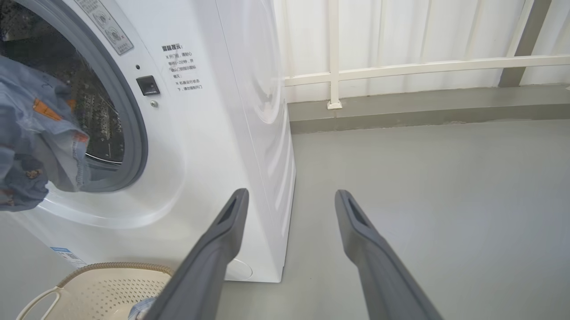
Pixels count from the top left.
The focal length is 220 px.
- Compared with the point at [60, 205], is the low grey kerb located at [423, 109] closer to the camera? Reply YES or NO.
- NO.
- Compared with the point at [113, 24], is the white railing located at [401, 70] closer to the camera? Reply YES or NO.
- NO.
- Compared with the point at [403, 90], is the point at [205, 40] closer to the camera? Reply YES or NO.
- YES.
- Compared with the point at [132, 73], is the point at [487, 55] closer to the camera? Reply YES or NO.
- NO.
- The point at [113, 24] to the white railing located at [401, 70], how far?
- The estimated distance from the white railing located at [401, 70] to the point at [113, 24] is 1009 millimetres.
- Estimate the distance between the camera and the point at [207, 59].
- The distance from the camera to the point at [207, 59] is 212 millimetres.
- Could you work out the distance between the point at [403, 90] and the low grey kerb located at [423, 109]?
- The Euclidean distance from the point at [403, 90] to the low grey kerb located at [423, 109] measures 206 millimetres.
